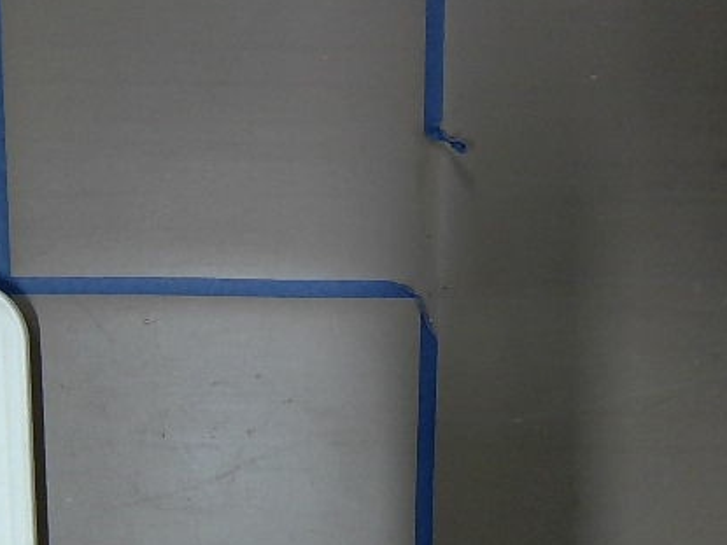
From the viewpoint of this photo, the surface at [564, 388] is 45.7 centimeters away.
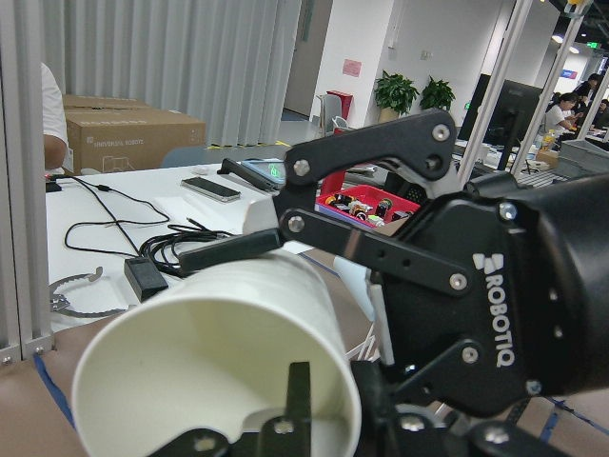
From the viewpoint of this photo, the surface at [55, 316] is 64.5 centimeters away.
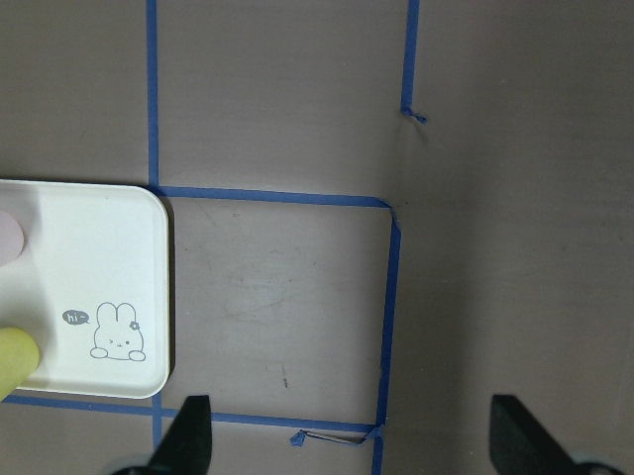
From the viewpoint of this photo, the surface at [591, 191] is 43.0 centimeters away.
